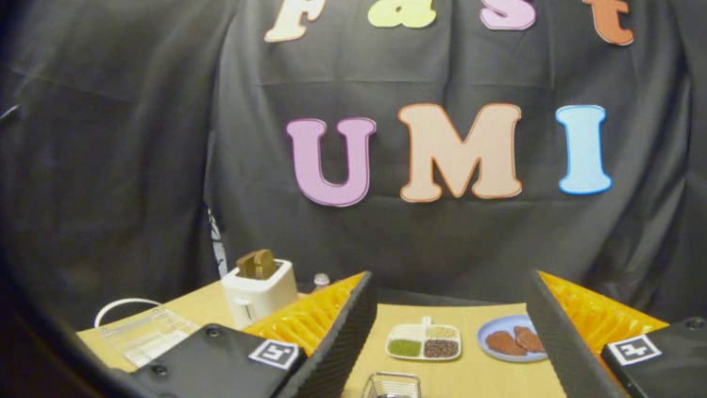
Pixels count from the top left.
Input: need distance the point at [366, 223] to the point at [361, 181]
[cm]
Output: Approximately 15.0 cm.
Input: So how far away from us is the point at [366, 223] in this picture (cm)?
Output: Approximately 98.4 cm.
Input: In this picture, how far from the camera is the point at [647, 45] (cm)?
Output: Approximately 57.7 cm.
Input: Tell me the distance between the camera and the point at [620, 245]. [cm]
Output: Approximately 68.1 cm.
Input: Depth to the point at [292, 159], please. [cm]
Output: Approximately 105.6 cm.
